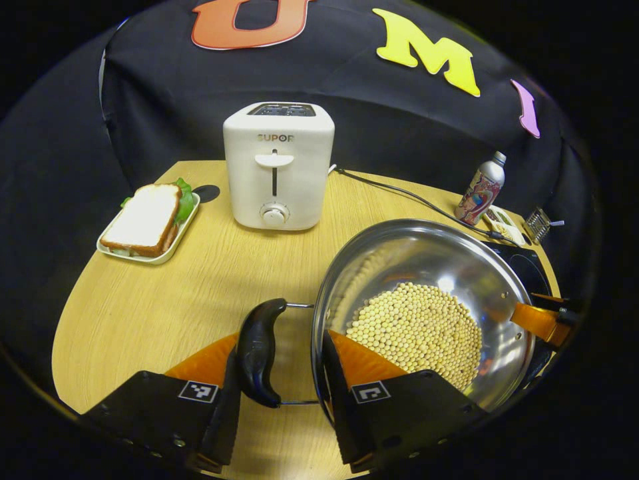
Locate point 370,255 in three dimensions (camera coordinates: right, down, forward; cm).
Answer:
(4.9, 1.7, 20.0)

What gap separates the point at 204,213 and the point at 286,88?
0.378 m

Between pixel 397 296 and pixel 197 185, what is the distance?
0.371 metres

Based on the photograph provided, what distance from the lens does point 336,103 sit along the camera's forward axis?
40.9cm

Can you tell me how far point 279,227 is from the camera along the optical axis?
260 mm

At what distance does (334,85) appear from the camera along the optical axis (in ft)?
1.223

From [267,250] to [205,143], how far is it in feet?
1.311

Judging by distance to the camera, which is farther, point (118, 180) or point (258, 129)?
point (118, 180)

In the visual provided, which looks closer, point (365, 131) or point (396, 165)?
point (365, 131)

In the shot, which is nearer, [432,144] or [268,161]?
[268,161]

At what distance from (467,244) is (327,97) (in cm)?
45.2

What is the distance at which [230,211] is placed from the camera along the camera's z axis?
0.946 feet

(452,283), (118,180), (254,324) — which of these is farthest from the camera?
(118,180)

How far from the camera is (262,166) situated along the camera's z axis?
0.196 meters

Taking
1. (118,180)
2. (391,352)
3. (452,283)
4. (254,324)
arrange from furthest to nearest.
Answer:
(118,180)
(452,283)
(391,352)
(254,324)

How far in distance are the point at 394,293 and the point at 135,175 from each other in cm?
66.9

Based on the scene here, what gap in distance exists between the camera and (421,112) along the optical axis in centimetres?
42.1

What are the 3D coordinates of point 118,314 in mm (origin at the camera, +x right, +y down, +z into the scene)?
(-219, 95, 141)

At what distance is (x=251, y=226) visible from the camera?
0.257m

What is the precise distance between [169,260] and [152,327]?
3.80 inches

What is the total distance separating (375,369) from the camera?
88 millimetres

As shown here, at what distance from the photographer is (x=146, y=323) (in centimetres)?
14.8

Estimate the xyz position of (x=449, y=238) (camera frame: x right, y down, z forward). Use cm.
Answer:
(15.0, -0.3, 21.2)
